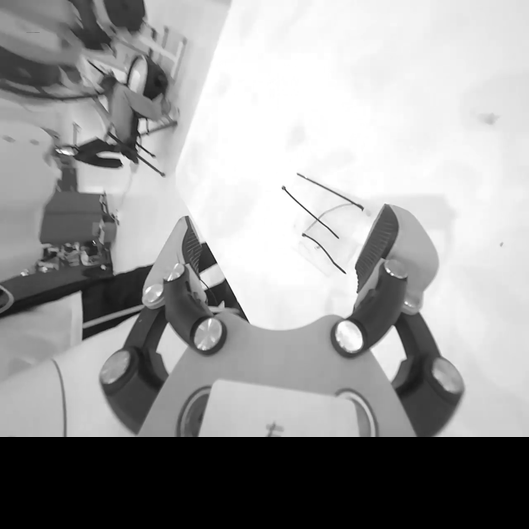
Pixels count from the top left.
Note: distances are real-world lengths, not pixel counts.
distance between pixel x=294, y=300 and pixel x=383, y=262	231 millimetres.
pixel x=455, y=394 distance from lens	54 millimetres.
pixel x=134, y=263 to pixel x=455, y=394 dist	3919 millimetres.
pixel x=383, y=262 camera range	76 millimetres.
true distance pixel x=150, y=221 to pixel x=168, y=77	1890 millimetres.
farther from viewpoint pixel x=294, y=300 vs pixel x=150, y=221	Pixel x=150, y=221.
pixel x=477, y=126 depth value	156 millimetres.
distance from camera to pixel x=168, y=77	2229 millimetres.
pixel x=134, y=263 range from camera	2995 millimetres.
